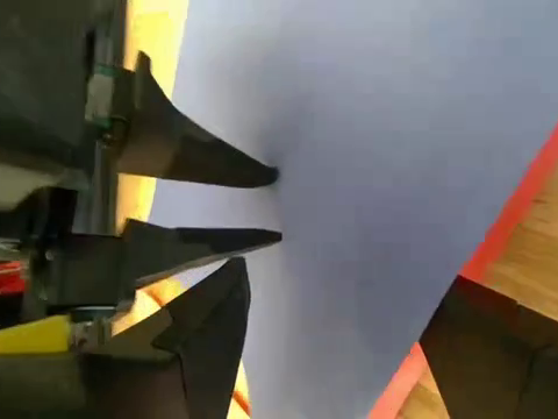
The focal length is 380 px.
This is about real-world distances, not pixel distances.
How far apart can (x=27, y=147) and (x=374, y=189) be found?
11.1 cm

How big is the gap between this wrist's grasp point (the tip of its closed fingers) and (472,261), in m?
0.047

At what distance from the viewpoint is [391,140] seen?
5.43 inches

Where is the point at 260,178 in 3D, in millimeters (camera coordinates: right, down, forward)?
(-8, -15, 184)

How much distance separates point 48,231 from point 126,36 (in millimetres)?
252

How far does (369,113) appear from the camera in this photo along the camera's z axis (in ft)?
0.476

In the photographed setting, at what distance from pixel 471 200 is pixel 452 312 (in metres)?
0.052

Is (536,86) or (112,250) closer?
(536,86)

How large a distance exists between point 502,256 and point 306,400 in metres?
0.119

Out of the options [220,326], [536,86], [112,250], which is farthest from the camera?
[112,250]

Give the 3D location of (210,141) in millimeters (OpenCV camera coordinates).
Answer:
(-30, -31, 171)

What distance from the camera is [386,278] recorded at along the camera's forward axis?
143 mm

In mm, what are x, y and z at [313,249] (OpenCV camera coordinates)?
(16, 18, 172)

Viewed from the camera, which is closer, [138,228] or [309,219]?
[138,228]

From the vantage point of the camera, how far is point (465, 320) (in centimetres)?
7.3

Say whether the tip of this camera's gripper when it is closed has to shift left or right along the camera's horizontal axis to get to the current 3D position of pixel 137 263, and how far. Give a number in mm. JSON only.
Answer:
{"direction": "left", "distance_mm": 66}

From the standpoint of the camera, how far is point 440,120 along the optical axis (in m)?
0.123

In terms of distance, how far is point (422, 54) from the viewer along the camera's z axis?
12.7 cm

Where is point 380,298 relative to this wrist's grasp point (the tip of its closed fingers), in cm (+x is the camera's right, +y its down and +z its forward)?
(2.4, 1.6, 3.7)

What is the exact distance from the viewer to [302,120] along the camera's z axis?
0.566 feet

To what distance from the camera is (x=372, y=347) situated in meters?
0.149

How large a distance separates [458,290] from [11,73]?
0.110 meters

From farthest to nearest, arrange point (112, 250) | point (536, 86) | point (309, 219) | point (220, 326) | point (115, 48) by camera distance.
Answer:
point (115, 48)
point (309, 219)
point (112, 250)
point (536, 86)
point (220, 326)

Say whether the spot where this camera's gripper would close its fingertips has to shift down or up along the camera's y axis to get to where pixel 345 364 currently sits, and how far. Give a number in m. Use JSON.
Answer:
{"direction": "down", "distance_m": 0.048}

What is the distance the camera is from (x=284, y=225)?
0.186m

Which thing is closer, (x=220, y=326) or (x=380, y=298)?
(x=220, y=326)

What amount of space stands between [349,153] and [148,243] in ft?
0.281
